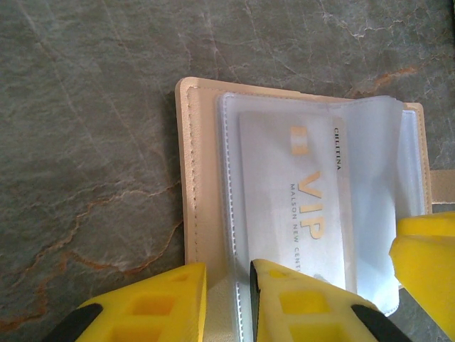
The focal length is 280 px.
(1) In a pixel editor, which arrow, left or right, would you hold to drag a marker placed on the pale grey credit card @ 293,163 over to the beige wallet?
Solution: left
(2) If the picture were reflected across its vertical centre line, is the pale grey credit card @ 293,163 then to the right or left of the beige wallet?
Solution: left
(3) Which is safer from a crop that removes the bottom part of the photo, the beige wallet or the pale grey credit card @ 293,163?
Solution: the beige wallet
